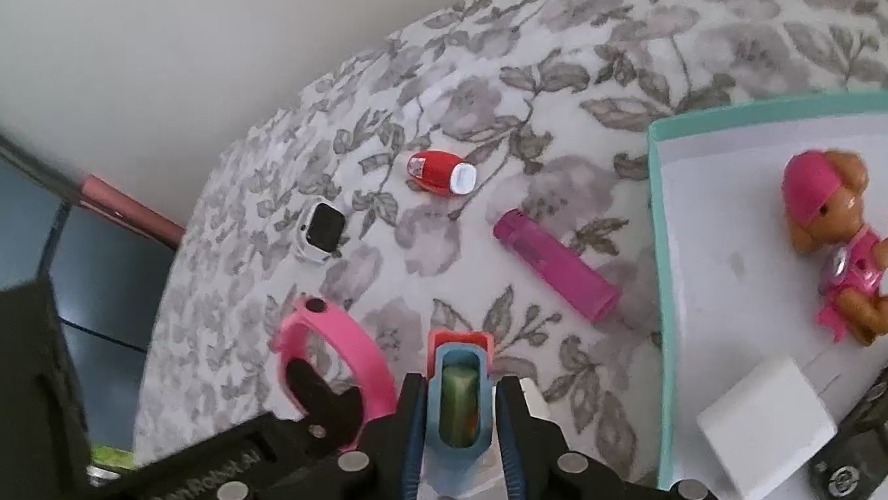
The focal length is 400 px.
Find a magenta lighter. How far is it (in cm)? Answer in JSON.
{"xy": [551, 263], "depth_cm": 19.5}
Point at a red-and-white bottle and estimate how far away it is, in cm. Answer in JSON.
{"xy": [440, 170], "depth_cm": 24.8}
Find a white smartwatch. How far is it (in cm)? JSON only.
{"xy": [321, 230], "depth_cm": 31.2}
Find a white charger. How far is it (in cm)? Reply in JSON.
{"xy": [765, 428], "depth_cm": 9.6}
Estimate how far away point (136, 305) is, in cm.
117.1
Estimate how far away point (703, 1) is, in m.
0.191
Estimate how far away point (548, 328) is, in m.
0.192
